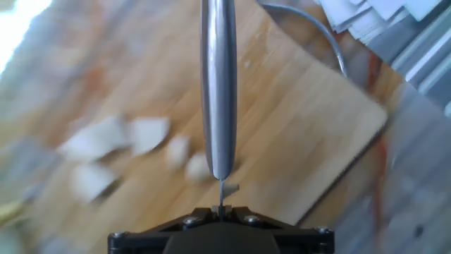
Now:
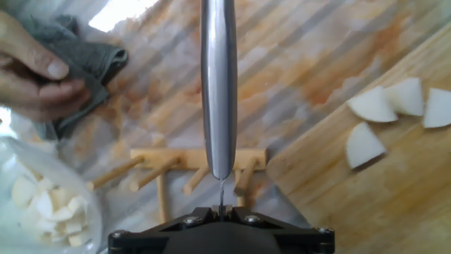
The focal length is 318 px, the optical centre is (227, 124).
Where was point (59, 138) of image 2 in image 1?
out of view
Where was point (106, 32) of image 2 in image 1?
out of view
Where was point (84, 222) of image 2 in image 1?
out of view
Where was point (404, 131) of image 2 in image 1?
[128, 158]
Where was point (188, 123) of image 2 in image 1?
out of view
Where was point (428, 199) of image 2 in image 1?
[168, 209]
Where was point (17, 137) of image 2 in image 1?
out of view
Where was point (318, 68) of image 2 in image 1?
[45, 117]
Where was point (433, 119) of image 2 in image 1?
[142, 143]
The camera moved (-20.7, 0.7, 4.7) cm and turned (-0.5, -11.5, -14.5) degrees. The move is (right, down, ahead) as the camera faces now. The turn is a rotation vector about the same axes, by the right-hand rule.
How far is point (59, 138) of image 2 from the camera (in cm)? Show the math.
In image 1: out of view, so can't triangulate
Estimated depth: about 39.9 cm
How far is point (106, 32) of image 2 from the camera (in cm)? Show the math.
In image 1: out of view, so can't triangulate
Estimated depth: about 37.0 cm
